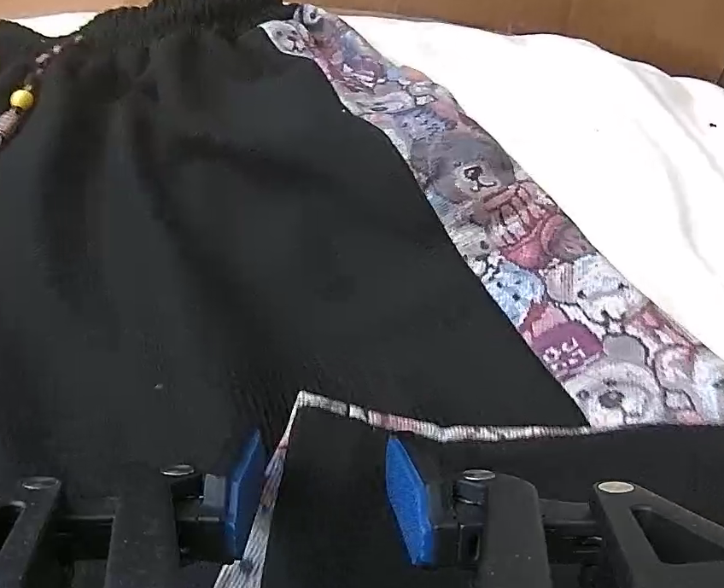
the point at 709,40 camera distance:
34.3 cm
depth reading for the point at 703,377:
19.7 cm
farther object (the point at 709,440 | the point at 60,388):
the point at 60,388
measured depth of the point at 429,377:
21.2 cm
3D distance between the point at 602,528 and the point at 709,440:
12.0 cm
